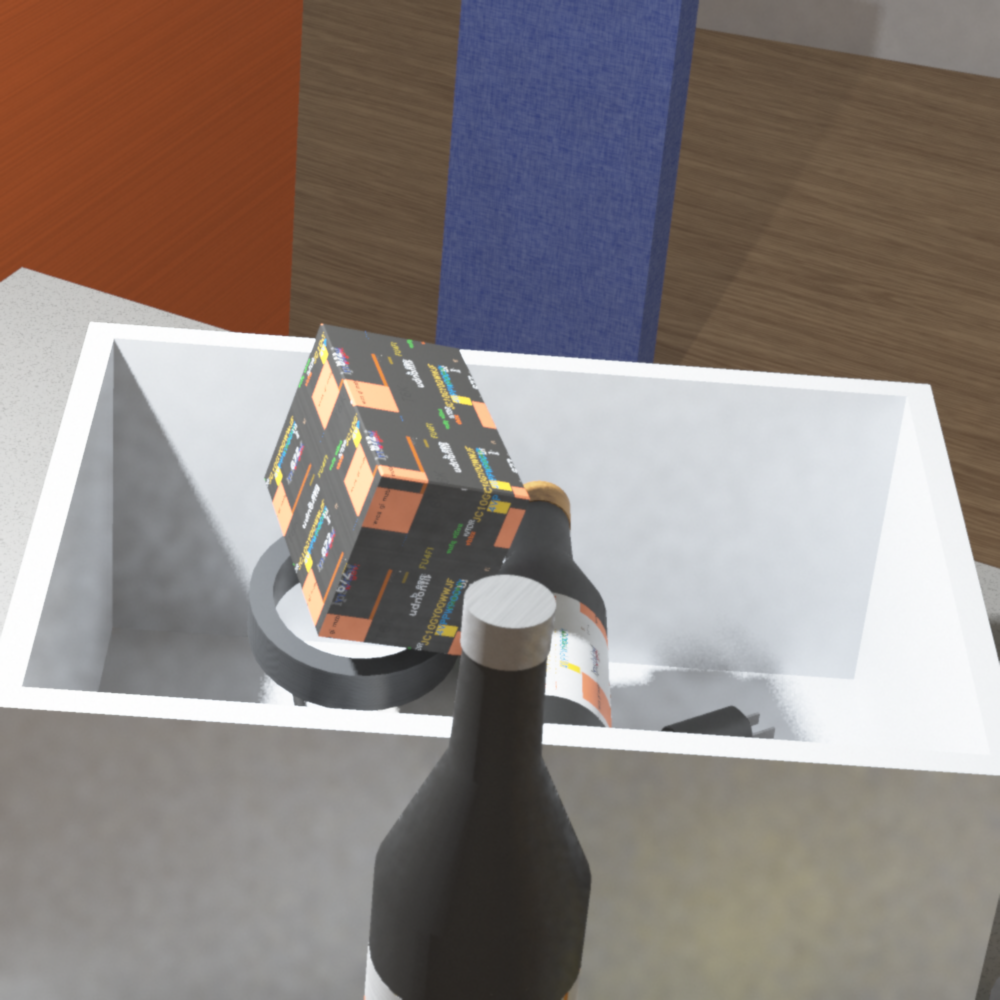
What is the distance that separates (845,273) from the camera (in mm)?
3815

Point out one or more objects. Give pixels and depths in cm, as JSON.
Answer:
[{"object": "box", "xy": [391, 489], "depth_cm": 110.7}]

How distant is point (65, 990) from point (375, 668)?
192 millimetres

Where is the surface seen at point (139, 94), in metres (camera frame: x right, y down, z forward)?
(-0.295, -0.332, 2.222)

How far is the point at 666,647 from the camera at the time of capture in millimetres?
1363

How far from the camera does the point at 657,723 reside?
52.33 inches

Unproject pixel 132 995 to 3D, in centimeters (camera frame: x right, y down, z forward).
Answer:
(-15.0, 20.2, 110.7)

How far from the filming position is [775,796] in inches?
41.25

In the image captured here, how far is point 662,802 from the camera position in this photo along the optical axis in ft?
3.44

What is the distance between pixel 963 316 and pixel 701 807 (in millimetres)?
2767

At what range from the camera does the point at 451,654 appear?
3.956ft

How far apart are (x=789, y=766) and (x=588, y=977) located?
5.21 inches

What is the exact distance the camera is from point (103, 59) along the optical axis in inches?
84.69

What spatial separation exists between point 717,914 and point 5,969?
28.9 cm

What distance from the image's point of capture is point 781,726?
4.380 ft

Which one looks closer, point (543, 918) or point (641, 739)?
point (543, 918)

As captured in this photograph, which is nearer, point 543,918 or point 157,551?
point 543,918

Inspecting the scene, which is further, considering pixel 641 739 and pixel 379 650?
pixel 379 650
